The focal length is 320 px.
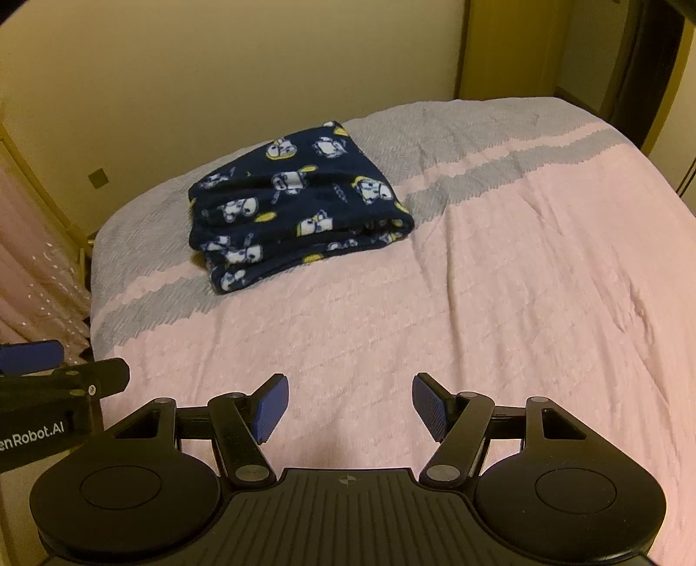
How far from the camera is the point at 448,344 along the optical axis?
411mm

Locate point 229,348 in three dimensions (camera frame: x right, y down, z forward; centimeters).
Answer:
(-15.4, 6.1, 38.8)

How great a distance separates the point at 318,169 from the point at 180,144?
1.153 metres

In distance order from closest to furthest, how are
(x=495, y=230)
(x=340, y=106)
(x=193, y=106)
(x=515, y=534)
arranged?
(x=515, y=534) → (x=495, y=230) → (x=193, y=106) → (x=340, y=106)

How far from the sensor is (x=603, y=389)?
14.11 inches

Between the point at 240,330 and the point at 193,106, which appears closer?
the point at 240,330

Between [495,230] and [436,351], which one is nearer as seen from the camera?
[436,351]

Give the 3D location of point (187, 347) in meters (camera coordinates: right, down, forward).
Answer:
(-0.212, 0.060, 0.379)

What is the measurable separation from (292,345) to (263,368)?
0.149 ft

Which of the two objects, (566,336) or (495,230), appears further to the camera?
(495,230)

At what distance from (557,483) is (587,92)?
3416mm

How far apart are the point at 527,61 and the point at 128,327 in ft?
7.374

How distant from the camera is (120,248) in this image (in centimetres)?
45.5

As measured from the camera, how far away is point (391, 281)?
455mm

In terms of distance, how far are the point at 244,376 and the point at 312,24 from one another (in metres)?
1.417

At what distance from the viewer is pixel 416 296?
0.446 metres

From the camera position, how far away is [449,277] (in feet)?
1.506

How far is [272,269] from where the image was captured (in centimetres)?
43.0

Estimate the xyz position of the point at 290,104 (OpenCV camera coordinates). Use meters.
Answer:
(-0.284, -0.933, 1.315)

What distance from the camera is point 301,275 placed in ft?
1.438

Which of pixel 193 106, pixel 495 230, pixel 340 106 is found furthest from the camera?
pixel 340 106

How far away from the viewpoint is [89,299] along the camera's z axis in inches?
40.93

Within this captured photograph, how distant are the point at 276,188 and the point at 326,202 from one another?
8.6 cm
